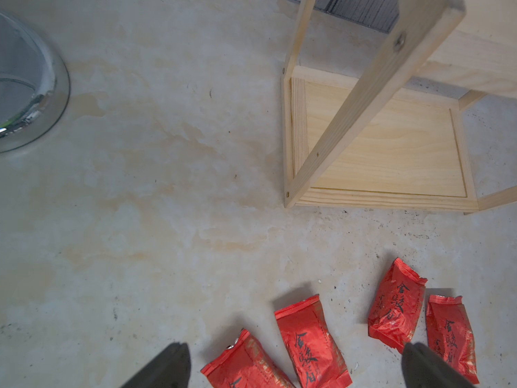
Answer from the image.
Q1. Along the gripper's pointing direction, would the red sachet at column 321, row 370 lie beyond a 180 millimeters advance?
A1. no

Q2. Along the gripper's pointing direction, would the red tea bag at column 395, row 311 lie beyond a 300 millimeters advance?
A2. no

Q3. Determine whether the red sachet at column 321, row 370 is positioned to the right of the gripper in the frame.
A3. yes

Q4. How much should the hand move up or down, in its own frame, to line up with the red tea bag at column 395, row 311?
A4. 125 millimeters down

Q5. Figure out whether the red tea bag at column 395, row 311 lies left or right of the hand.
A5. right

